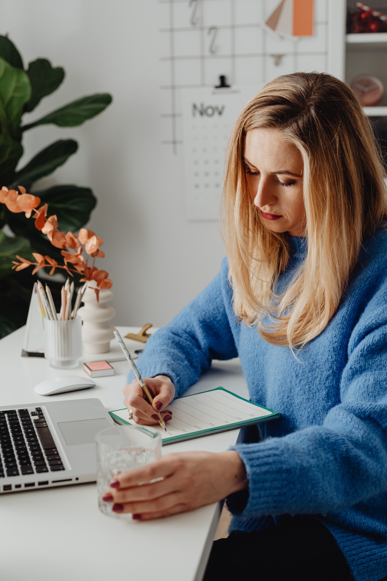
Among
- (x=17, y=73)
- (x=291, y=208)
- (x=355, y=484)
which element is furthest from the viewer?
(x=17, y=73)

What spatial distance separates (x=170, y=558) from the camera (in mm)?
603

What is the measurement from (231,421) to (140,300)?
163cm

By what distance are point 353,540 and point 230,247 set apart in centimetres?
58

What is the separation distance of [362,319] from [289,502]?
33cm

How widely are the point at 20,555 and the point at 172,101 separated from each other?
2.05 meters

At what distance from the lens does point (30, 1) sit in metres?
2.34

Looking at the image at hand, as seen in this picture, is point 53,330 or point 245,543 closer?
point 245,543

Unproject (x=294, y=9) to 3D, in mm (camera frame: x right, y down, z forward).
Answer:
(407, -1126, 2193)

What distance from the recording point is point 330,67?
2.10 meters

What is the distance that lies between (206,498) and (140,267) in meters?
1.86

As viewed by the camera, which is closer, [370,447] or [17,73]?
[370,447]

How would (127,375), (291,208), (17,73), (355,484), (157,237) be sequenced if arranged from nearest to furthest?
(355,484), (291,208), (127,375), (17,73), (157,237)

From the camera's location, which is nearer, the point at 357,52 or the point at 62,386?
the point at 62,386

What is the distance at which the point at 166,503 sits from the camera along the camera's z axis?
26.2 inches

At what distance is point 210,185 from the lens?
7.87ft

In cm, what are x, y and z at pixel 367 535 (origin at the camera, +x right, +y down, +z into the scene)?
(27, 39, 86)

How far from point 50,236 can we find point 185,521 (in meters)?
0.81

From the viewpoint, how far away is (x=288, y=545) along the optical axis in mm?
822

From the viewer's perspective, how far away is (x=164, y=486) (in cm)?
66

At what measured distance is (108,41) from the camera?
2.32 meters

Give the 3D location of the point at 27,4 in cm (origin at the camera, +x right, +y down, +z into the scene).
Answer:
(-71, -123, 234)

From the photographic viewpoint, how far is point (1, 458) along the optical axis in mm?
772
